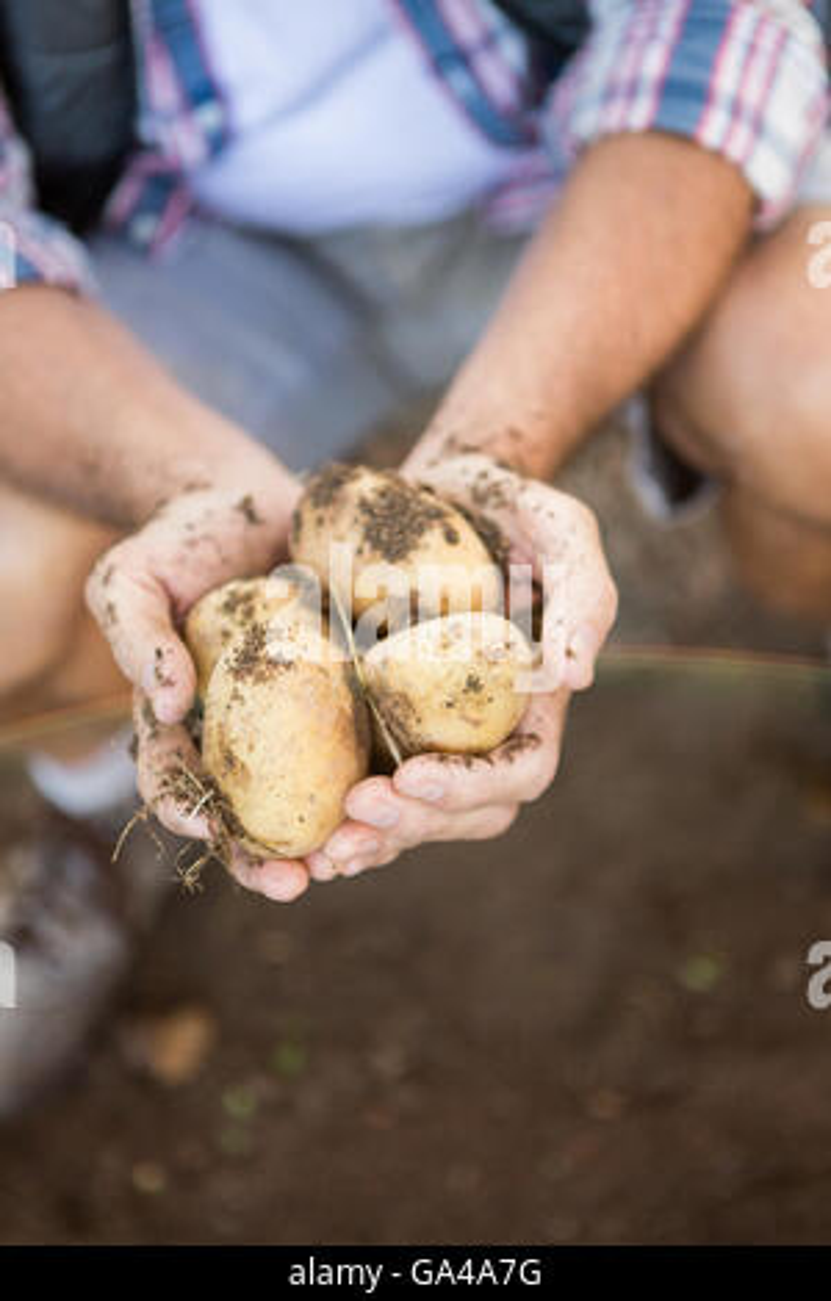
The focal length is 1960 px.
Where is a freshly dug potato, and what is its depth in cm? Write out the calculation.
Location: (283, 737)
Opposite edges: (281, 618), (289, 856)
Size in pixels = √((289 − 281)² + (856 − 618)²) = 238 px
Actual size ≈ 9.8 cm
Distance from the camera = focal length × actual size ÷ size in pixels = 1960 × 9.8 ÷ 238 = 80.7 cm
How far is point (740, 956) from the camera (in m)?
1.126
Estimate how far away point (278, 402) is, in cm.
114.4
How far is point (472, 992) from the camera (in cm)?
113.7
